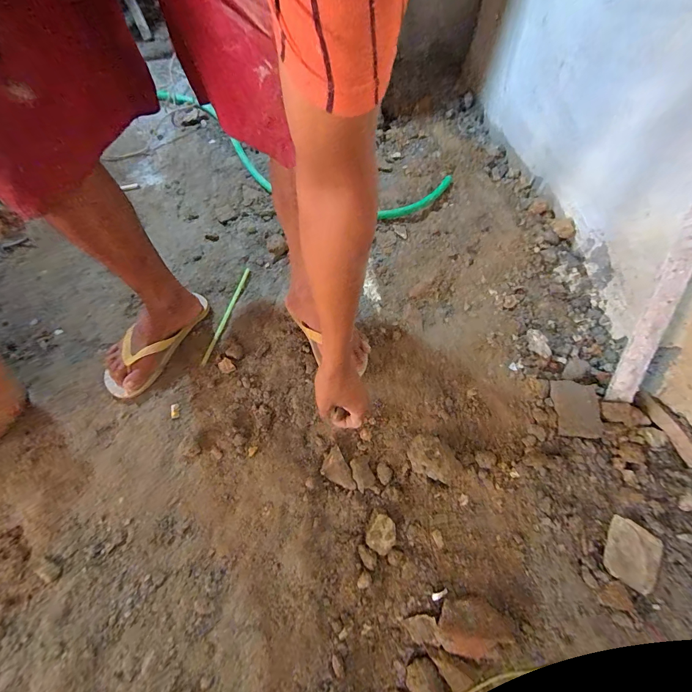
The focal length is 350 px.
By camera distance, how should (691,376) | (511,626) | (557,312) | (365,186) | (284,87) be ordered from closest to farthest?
(284,87), (365,186), (511,626), (691,376), (557,312)

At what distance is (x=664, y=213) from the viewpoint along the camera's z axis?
21.55 inches

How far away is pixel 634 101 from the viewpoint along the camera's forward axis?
59.5 centimetres

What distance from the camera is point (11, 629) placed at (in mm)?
479

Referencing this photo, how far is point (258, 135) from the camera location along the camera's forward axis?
40.0cm

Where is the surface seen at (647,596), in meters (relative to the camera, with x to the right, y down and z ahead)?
(0.430, 0.358, 0.501)

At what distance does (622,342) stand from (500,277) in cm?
26.3

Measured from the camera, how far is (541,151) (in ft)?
2.784

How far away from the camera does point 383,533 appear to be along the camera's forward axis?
1.776ft

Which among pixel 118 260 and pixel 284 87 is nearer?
pixel 284 87

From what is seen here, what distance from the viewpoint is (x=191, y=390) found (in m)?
0.651

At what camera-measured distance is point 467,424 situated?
2.075 ft

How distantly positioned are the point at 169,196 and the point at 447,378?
867 millimetres

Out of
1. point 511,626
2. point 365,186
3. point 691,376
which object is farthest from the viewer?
point 691,376

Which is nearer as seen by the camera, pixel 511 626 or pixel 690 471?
pixel 511 626

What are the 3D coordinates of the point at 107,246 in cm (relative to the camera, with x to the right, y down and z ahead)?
(-34.7, -14.5, 51.1)

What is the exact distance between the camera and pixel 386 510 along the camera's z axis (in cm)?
56.8

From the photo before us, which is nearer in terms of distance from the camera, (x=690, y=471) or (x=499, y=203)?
(x=690, y=471)

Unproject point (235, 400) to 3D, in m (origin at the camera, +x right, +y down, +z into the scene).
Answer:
(-0.202, 0.100, 0.639)

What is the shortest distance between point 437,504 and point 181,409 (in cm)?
47.0

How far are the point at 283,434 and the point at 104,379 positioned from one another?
0.336 m

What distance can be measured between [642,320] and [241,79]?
65.0 cm

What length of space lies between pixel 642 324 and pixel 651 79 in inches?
15.30
